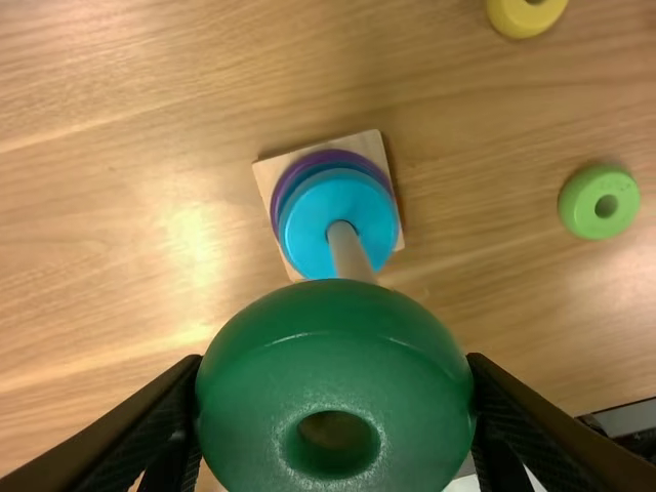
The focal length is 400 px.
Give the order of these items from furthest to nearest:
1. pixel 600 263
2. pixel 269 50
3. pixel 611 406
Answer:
pixel 611 406 > pixel 600 263 > pixel 269 50

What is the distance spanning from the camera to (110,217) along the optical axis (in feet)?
0.893

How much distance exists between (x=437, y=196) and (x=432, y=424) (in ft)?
0.752

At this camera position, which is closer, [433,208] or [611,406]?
[433,208]

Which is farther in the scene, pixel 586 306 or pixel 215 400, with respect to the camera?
pixel 586 306

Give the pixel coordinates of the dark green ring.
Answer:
(333, 323)

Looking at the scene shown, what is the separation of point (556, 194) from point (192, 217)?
0.263m

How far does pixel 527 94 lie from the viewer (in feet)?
0.882

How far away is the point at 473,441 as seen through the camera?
7.1 centimetres

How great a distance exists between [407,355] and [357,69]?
0.225 metres

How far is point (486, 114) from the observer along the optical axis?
0.271m

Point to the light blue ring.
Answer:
[310,224]

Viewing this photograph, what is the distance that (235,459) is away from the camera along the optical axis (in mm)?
79

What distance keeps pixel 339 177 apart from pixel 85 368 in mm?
257

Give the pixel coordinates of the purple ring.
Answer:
[343,156]

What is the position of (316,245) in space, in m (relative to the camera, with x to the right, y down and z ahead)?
(-0.008, 0.001, 0.210)

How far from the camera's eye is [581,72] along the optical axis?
0.876 ft

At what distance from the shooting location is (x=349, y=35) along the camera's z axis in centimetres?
24.8

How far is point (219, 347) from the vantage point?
80 mm

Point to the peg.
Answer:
(351, 251)

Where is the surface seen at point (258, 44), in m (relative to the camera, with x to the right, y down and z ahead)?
(-0.045, -0.123, 0.245)
